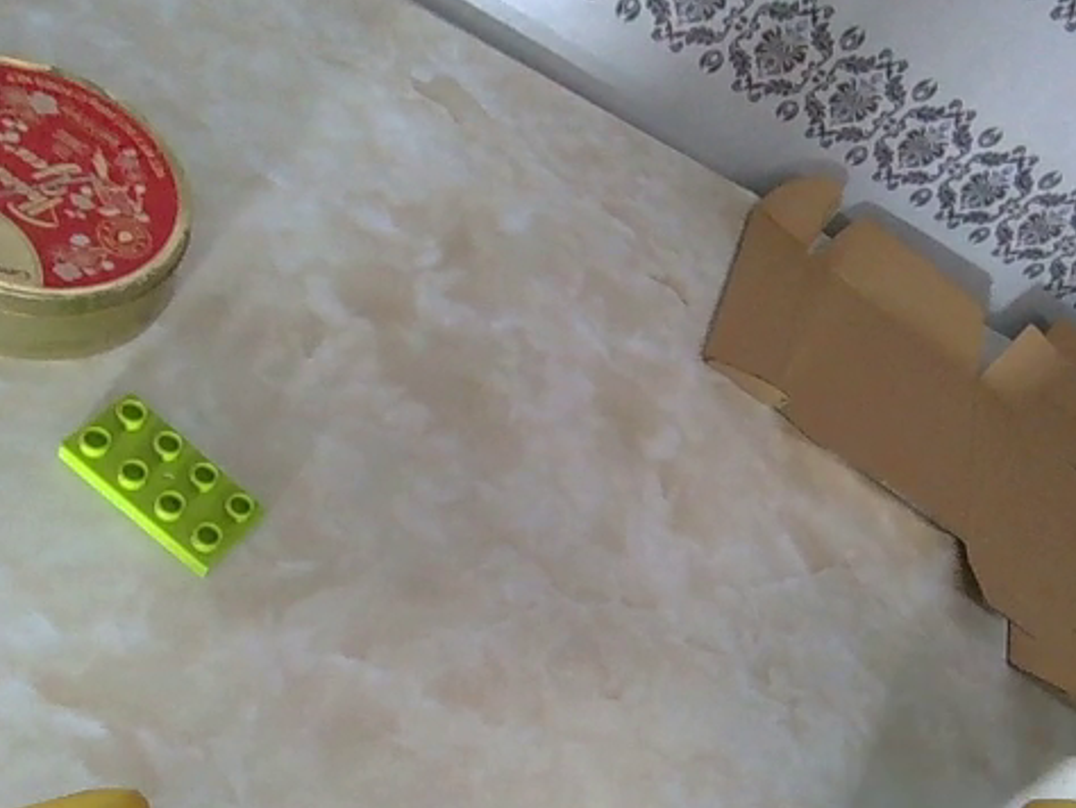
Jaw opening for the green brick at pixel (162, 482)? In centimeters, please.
The green brick at pixel (162, 482): about 3.2 centimeters.
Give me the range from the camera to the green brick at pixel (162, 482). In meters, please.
0.304 meters.
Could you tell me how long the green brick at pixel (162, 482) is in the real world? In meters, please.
Approximately 0.063 meters.
